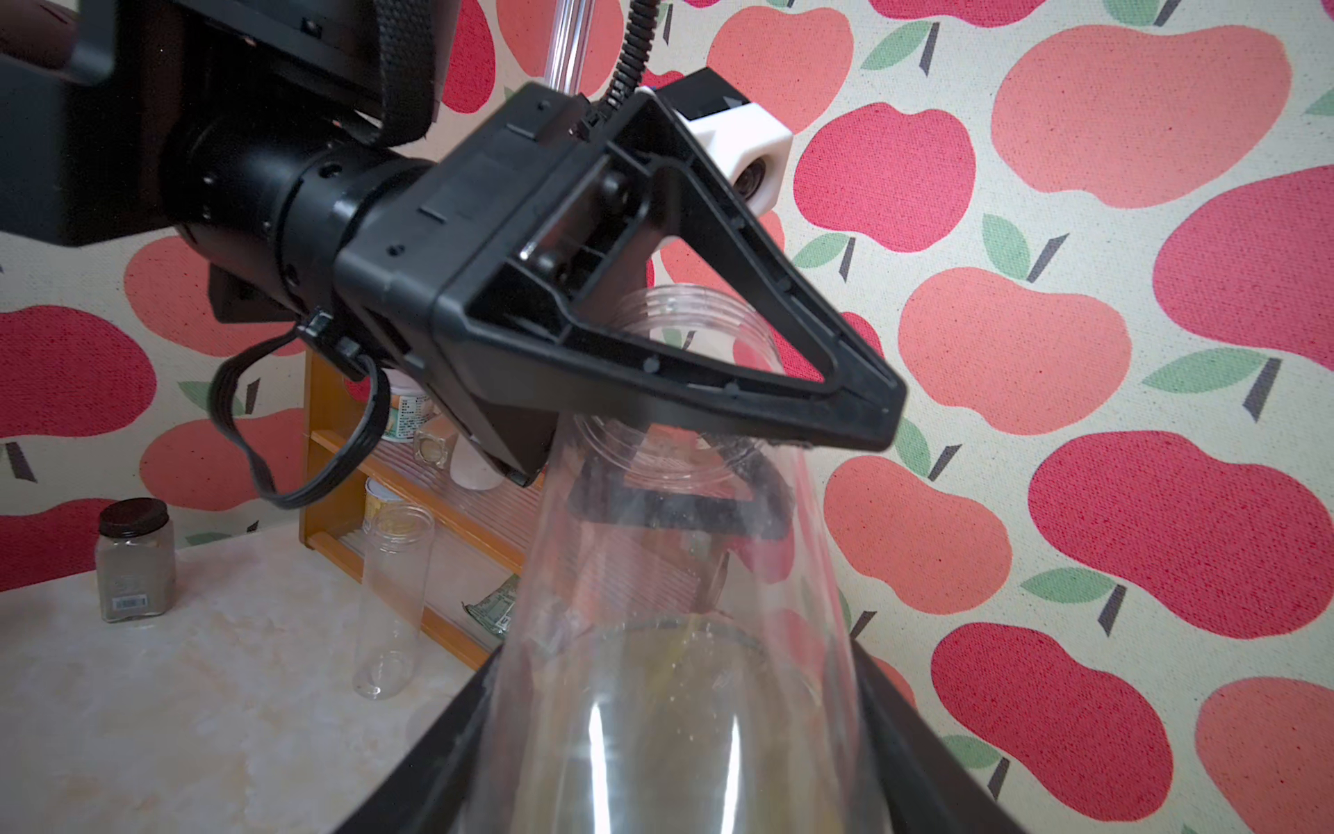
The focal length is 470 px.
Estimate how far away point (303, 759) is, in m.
0.403
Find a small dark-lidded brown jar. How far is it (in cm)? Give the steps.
Location: (135, 559)
Opposite edges: (130, 498), (140, 619)
Span in the image = √((140 − 130)² + (619 − 498)²) = 121 px
Actual span ≈ 11.3 cm
Distance from the camera = focal length × actual span ÷ span in the image = 470 × 11.3 ÷ 121 = 43.9 cm
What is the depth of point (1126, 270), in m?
0.410
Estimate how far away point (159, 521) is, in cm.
45.1
